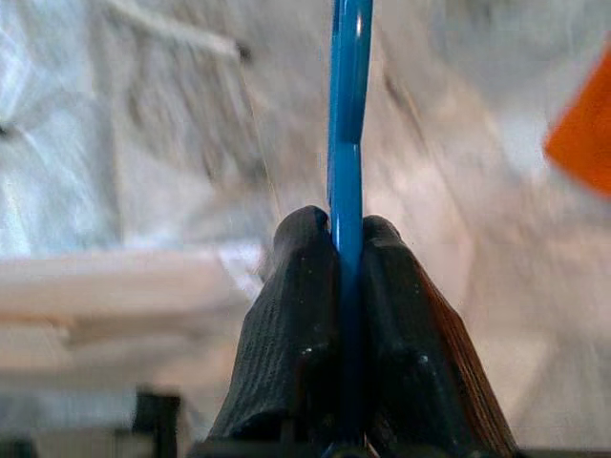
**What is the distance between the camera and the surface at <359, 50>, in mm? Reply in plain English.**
The surface at <359, 50> appears at a camera distance of 84 millimetres.

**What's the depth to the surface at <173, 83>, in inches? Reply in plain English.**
The camera sees the surface at <173, 83> at a depth of 35.5 inches.

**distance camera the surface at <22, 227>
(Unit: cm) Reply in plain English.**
From the viewpoint of this photo, the surface at <22, 227> is 83.6 centimetres away.

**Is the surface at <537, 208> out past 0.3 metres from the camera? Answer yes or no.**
Yes

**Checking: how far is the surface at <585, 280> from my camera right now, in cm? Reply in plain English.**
The z-distance from the camera to the surface at <585, 280> is 65.9 centimetres.

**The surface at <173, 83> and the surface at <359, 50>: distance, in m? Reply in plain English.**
In the real scene, the surface at <173, 83> and the surface at <359, 50> are separated by 0.927 metres, point to point.

